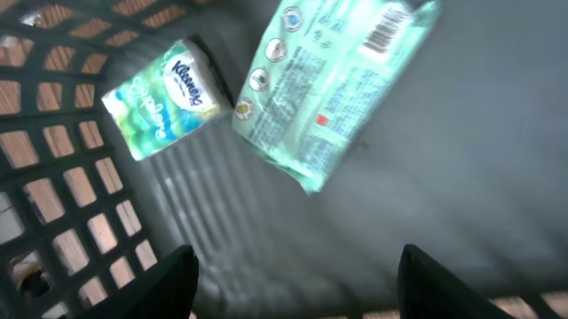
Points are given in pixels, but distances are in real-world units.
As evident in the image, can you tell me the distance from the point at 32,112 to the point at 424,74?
0.239 metres

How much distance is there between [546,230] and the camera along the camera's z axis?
18.1 centimetres

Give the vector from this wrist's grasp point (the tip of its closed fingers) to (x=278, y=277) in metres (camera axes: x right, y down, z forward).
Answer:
(-0.005, 0.062, 0.139)

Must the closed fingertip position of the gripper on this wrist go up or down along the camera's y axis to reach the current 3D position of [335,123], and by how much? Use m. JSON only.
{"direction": "up", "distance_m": 0.055}

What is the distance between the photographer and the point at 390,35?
5.95 inches

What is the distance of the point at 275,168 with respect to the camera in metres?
0.213

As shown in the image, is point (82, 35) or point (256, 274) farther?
point (256, 274)

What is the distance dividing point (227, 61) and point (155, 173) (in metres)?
0.109

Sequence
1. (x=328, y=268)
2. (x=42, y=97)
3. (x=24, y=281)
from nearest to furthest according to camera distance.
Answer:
1. (x=24, y=281)
2. (x=42, y=97)
3. (x=328, y=268)

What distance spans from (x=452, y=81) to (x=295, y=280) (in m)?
0.182

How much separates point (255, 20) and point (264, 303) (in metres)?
0.219

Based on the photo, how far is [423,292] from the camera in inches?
2.61

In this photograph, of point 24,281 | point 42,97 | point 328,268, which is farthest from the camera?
point 328,268

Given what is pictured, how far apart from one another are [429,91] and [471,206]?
0.269 feet

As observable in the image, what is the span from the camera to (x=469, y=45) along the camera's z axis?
0.166 meters

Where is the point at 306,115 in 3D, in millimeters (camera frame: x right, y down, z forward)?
(13, -26, 171)

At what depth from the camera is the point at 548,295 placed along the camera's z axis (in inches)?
6.81

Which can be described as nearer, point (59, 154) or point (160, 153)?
point (59, 154)

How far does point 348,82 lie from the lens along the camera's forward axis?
16.3 cm

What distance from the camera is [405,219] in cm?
20.2

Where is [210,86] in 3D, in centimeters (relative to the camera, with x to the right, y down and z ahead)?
(-4.7, -4.7, 18.4)

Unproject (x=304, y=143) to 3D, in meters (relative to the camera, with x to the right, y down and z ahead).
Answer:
(0.012, -0.010, 0.174)

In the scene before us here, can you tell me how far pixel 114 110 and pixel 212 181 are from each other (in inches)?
3.32

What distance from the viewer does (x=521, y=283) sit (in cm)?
18.5

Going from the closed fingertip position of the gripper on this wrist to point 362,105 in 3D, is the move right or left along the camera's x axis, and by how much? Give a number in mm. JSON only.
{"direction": "right", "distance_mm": 45}

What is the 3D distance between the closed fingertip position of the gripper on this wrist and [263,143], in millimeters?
93
